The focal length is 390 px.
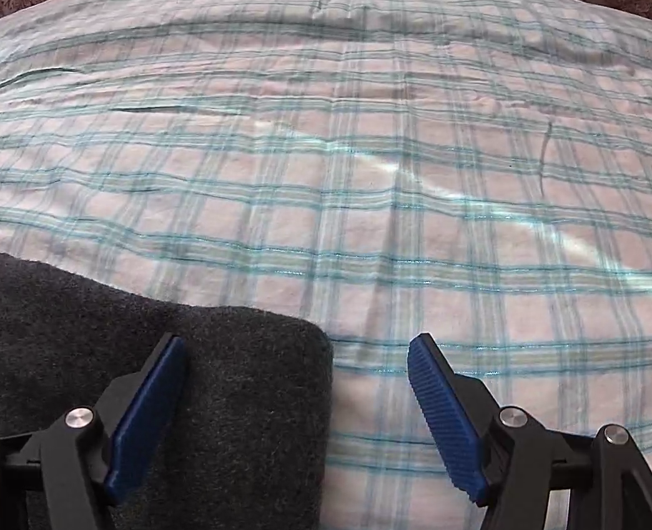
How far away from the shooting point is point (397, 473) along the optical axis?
0.11 meters

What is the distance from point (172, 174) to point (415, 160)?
0.12 meters

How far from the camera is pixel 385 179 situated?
173 mm

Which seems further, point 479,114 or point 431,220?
point 479,114

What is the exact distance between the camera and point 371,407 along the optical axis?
121 millimetres

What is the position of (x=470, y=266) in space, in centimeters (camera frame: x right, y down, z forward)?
(5.8, 0.1, 14.7)

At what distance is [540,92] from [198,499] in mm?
285

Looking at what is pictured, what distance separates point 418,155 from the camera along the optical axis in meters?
0.18

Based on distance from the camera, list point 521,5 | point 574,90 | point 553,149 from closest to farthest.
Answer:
point 553,149, point 574,90, point 521,5

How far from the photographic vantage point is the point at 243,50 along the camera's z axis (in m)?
0.25

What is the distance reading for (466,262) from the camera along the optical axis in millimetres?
148

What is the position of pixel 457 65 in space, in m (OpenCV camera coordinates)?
(0.093, -0.134, 0.228)

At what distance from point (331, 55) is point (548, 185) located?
0.17m

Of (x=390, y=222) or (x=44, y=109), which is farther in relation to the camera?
(x=44, y=109)

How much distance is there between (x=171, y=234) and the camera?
0.528 feet

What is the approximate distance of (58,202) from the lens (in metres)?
0.17

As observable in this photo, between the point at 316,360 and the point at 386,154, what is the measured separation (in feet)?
0.37

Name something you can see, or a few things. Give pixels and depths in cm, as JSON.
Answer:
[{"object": "pants", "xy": [229, 391], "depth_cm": 10.4}]
